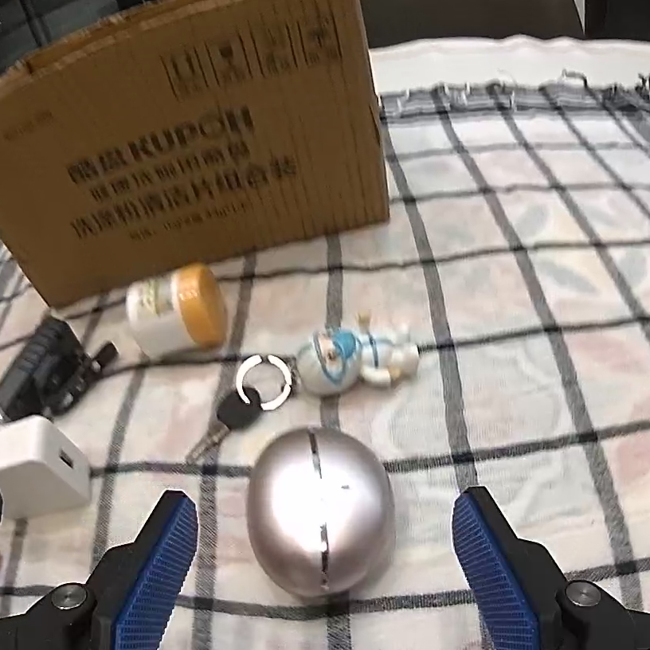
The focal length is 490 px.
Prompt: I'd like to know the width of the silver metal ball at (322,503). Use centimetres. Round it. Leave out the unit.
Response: 5

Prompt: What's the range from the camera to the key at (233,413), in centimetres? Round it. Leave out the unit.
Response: 22

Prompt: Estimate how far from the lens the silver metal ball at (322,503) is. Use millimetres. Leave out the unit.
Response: 156

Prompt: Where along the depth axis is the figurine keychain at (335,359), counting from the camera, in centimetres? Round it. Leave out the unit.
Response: 20

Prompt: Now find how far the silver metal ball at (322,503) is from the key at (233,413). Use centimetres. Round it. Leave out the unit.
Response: 8

